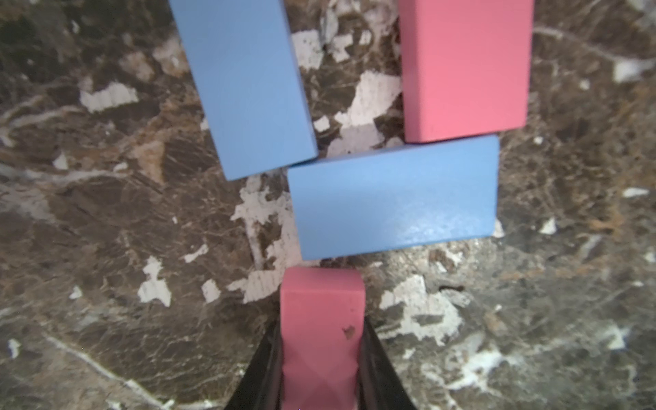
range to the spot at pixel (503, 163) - 7.8 centimetres
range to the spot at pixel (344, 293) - 7.9 centimetres
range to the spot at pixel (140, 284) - 9.5 centimetres
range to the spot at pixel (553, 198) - 8.0 centimetres
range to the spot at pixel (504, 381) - 9.8 centimetres
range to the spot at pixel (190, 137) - 8.0 centimetres
